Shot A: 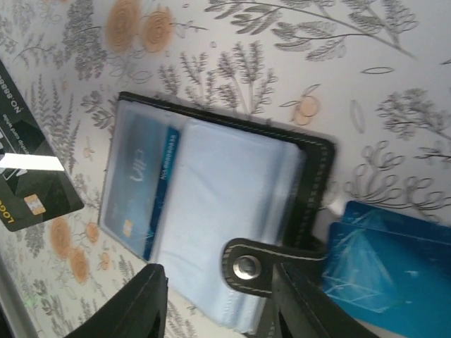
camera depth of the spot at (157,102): 7.5 inches.
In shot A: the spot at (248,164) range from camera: 5.6 inches.
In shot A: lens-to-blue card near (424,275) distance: 4.3 inches.
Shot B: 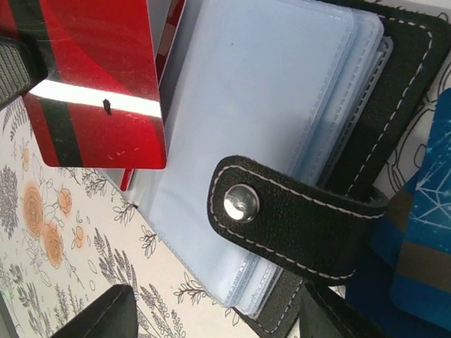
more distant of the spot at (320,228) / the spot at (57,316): The spot at (57,316).
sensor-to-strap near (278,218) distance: 3.3 inches.
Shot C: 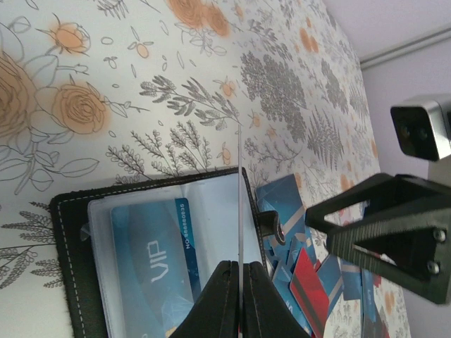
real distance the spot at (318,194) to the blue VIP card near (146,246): 10.9 inches.
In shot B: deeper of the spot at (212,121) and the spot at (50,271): The spot at (50,271).
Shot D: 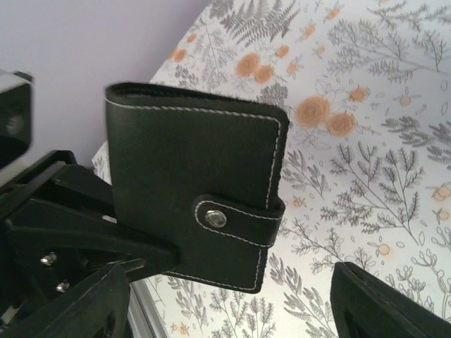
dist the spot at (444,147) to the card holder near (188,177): 9.9 inches.
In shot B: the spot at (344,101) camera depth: 3.6 inches.
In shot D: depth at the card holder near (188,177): 5.1 inches.
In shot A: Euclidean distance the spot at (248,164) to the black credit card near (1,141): 4.9 inches.
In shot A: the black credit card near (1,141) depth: 5.8 inches.
